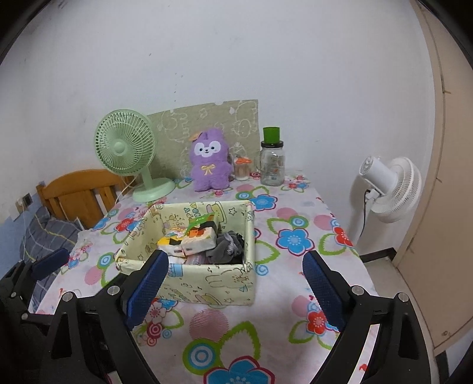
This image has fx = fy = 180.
Prompt: Find the green desk fan in the camera frame (x forward, y left, z up) and report its coordinates in cm.
Response: (42.8, 30.9, 17.2)

Prompt: Estimate the camera-relative 3D coordinates of the green lid. Units: cm. Axes: x forward, y left, z up.
Response: (50.7, -10.4, 20.7)

Prompt: Taking the camera as the origin, where is the purple plush toy? Express it as x, y, z in cm along x forward, y left, z up.
Response: (56.9, 7.6, 9.9)

